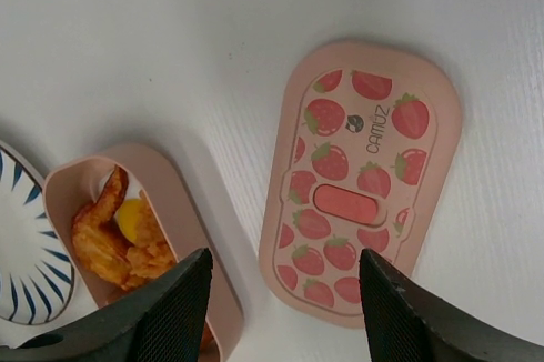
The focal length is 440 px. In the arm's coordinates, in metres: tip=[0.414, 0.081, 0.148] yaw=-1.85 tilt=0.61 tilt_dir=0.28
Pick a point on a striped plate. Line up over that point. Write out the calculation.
Striped plate: at (0, 250)
Spot straight below the gripper: (358, 159)
Gap right in the image ≈ -0.345 m
Gap up in the image ≈ -0.130 m
Image right, in the arm's axes = (cos(yaw), sin(yaw)) = (cos(-1.85), sin(-1.85)) = (-0.276, -0.961)
Image up, in the arm's axes = (-sin(yaw), cos(yaw)) = (0.961, -0.276)
Move = gap right × image right + gap up × image up = -0.345 × (-0.276, -0.961) + (-0.130) × (0.961, -0.276) = (-0.030, 0.367) m
Target = tip + move = (0.414, 0.081) + (-0.030, 0.367) = (0.384, 0.448) m
Distance to move = √((-0.030)² + 0.367²) = 0.368 m
Already lined up (within 0.02 m)? 0.368 ≥ 0.02, so no
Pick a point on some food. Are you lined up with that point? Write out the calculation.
Food: at (121, 245)
Spot straight below the gripper: (358, 159)
Gap right in the image ≈ -0.176 m
Gap up in the image ≈ -0.085 m
Image right, in the arm's axes = (cos(yaw), sin(yaw)) = (cos(-1.85), sin(-1.85)) = (-0.276, -0.961)
Image up, in the arm's axes = (-sin(yaw), cos(yaw)) = (0.961, -0.276)
Move = gap right × image right + gap up × image up = -0.176 × (-0.276, -0.961) + (-0.085) × (0.961, -0.276) = (-0.033, 0.193) m
Target = tip + move = (0.414, 0.081) + (-0.033, 0.193) = (0.381, 0.274) m
Distance to move = √((-0.033)² + 0.193²) = 0.196 m
Lined up (within 0.02 m)? 0.196 ≥ 0.02, so no
